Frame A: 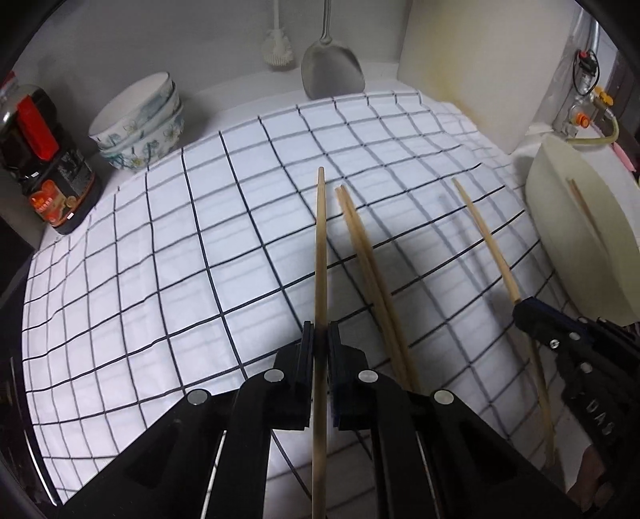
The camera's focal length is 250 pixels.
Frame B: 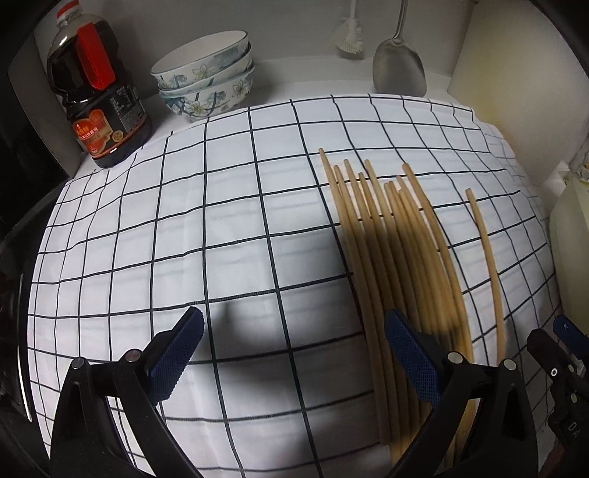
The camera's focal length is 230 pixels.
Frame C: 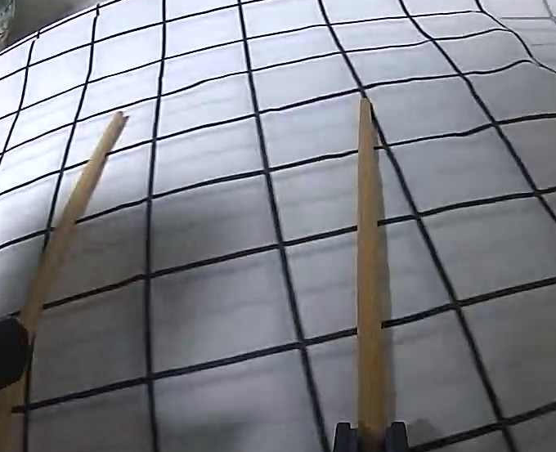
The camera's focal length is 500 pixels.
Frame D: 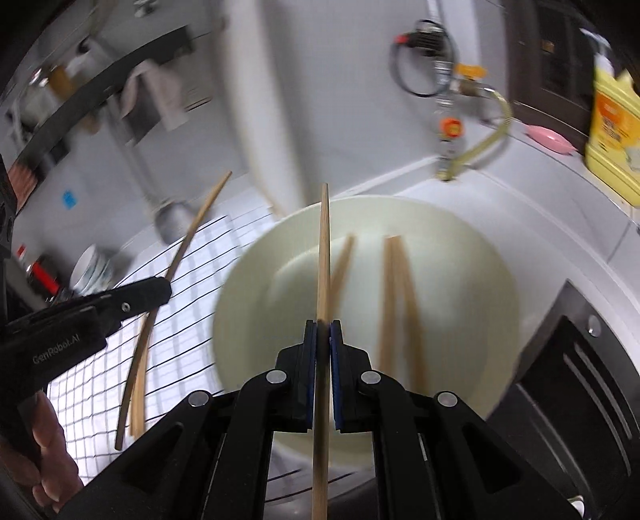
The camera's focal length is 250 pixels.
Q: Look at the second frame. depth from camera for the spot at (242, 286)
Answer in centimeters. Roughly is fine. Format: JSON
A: {"answer_cm": 14}
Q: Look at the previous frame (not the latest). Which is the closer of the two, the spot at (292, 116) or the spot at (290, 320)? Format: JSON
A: {"answer": "spot at (290, 320)"}
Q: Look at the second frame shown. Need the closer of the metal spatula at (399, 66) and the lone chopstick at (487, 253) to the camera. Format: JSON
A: {"answer": "lone chopstick"}
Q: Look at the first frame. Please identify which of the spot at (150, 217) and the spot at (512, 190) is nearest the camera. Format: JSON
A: {"answer": "spot at (150, 217)"}
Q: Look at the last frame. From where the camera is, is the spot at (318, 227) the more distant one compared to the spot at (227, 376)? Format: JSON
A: {"answer": true}
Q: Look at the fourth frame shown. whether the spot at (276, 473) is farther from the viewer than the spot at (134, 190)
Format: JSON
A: {"answer": false}
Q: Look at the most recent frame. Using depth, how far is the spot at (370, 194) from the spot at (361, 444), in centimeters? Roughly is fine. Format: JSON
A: {"answer_cm": 36}
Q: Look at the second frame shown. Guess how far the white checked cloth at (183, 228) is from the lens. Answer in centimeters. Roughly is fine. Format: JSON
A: {"answer_cm": 16}
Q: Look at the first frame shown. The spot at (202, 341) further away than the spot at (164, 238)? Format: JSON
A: {"answer": false}
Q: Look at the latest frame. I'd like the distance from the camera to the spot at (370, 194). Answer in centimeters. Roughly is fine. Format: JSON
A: {"answer_cm": 39}
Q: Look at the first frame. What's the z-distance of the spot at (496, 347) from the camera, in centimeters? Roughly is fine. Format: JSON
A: {"answer_cm": 15}
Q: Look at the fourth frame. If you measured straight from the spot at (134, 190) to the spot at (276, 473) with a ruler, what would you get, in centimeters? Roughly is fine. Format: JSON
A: {"answer_cm": 58}
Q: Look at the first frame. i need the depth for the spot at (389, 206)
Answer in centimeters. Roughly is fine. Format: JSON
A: {"answer_cm": 21}
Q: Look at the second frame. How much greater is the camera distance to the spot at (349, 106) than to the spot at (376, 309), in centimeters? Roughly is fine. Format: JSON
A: {"answer_cm": 8}
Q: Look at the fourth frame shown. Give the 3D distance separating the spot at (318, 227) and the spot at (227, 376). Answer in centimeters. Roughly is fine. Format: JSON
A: {"answer_cm": 21}
